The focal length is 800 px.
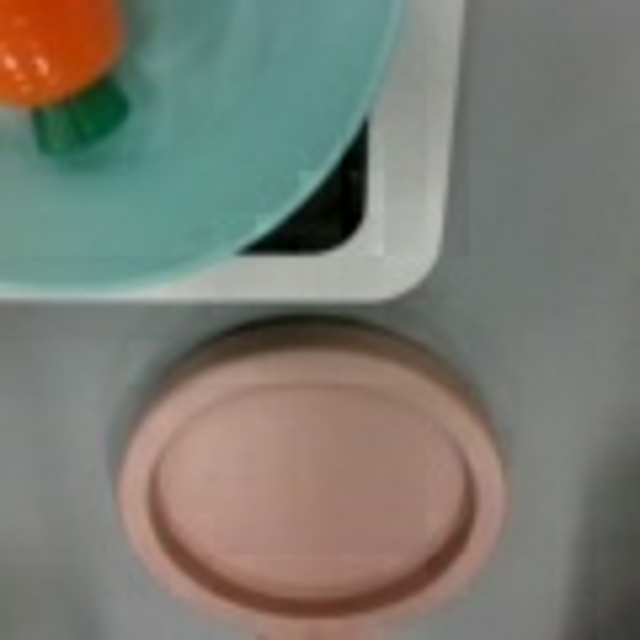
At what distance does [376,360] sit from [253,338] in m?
0.038

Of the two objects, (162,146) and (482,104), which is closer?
(162,146)

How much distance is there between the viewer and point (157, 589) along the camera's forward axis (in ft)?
1.056

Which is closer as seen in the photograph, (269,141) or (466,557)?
(269,141)

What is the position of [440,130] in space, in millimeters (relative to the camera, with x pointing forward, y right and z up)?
(190, 22, 50)

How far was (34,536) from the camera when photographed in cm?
30.5

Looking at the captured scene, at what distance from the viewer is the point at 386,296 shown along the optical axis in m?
0.215

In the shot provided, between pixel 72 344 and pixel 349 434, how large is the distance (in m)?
0.095

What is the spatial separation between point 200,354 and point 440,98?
113mm

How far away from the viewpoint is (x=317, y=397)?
264 millimetres

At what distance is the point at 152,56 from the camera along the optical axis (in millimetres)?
180

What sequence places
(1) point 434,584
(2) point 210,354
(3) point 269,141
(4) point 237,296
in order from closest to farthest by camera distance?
1. (3) point 269,141
2. (4) point 237,296
3. (2) point 210,354
4. (1) point 434,584

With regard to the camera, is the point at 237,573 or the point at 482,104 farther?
the point at 237,573

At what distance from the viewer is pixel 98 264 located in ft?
0.532

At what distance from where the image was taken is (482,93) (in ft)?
0.716

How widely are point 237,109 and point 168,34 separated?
2.3 cm

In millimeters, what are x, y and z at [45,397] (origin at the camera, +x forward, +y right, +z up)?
(271, -100, -17)

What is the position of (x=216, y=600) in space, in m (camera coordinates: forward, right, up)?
(0.299, -0.048, -0.094)

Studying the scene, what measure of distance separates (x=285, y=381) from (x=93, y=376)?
0.069m

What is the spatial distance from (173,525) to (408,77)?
18.1 centimetres

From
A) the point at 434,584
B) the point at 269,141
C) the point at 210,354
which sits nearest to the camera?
the point at 269,141

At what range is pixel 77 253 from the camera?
0.165 m

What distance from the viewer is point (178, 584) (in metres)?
0.293
